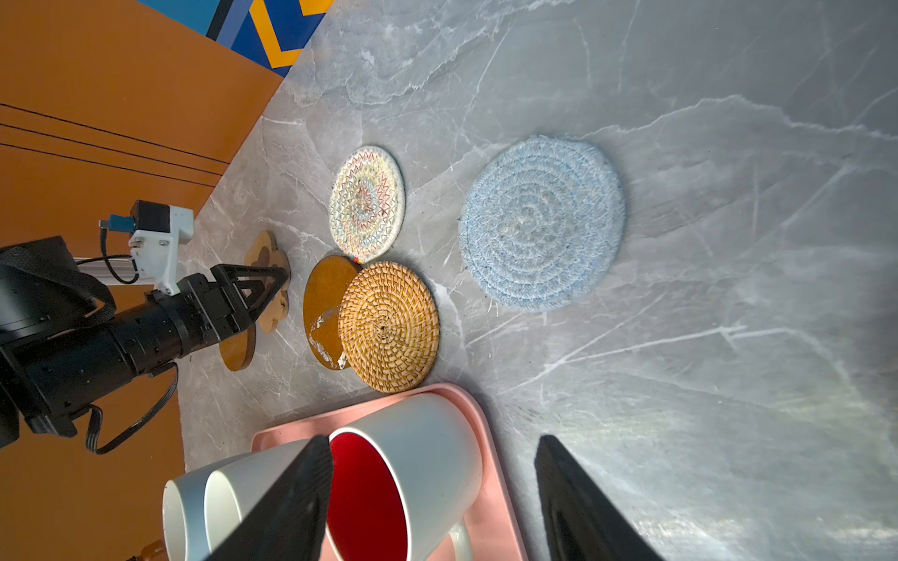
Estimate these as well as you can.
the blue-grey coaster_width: 10.7 cm.
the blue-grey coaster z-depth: 20.2 cm.
